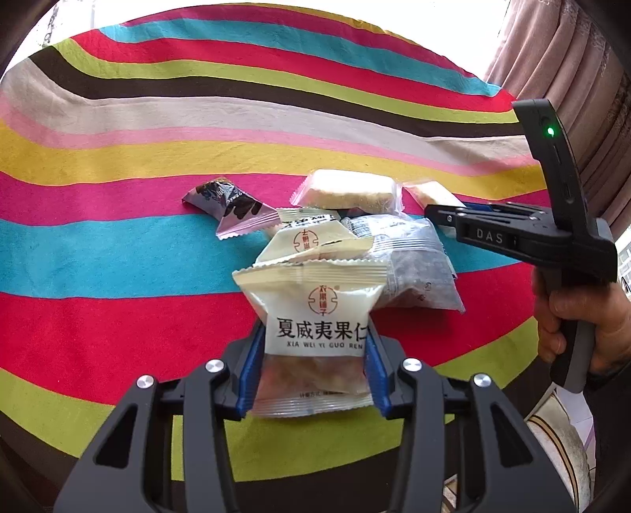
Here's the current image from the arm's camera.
> Identify the one closer to the camera: the spot at column 502, row 304 or the spot at column 206, row 322.
the spot at column 206, row 322
> Identify the one closer to the camera: the spot at column 513, row 355 or the spot at column 397, row 60.
the spot at column 513, row 355
> Identify the one closer to the camera: the spot at column 318, row 412 or the spot at column 224, row 150.
the spot at column 318, row 412
> How far back from the lens is the spot at column 252, row 165?
200 millimeters
> What's the as-the-crow-flies distance from the spot at column 397, row 60 to the spot at column 318, row 412?
550 millimeters
